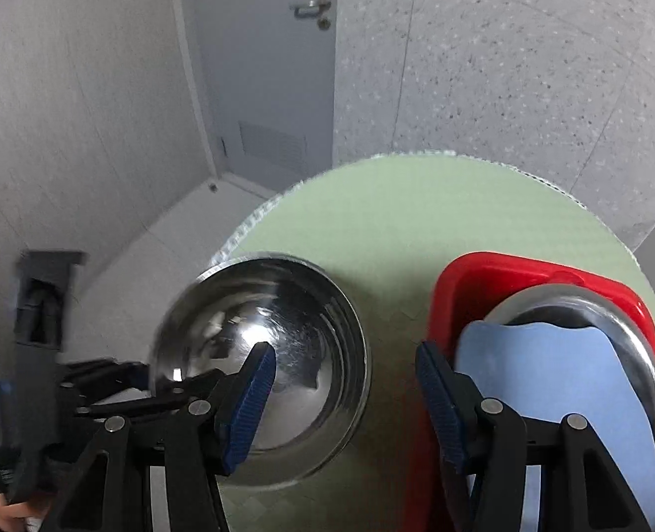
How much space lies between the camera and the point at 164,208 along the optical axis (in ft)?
5.250

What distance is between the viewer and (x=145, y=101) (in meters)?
1.129

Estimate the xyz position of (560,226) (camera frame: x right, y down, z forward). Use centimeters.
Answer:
(29.5, -5.2, 30.6)

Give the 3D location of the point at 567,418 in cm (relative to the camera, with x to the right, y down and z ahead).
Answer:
(6.6, 4.3, 5.8)

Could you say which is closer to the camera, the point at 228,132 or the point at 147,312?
the point at 147,312

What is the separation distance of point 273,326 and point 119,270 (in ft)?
5.178

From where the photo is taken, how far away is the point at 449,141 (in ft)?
2.696

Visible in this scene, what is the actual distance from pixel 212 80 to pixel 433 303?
5.151 feet

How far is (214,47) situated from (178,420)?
5.016 feet

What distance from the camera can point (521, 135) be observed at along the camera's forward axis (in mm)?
662

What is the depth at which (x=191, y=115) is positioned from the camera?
1409 millimetres

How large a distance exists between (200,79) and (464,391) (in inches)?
66.71

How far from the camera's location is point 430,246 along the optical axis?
289 millimetres

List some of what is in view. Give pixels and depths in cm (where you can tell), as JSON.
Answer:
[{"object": "grey door", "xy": [270, 66], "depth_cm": 101.6}, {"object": "red tub", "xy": [489, 274], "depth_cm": 17.8}, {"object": "large steel dish", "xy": [599, 318], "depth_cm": 14.0}, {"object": "pale blue plate", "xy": [548, 388]}]

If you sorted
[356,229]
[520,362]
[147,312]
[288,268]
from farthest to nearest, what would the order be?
[147,312] → [356,229] → [288,268] → [520,362]

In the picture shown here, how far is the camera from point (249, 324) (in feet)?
0.686

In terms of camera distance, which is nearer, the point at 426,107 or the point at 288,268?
the point at 288,268

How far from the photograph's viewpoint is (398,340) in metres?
0.239
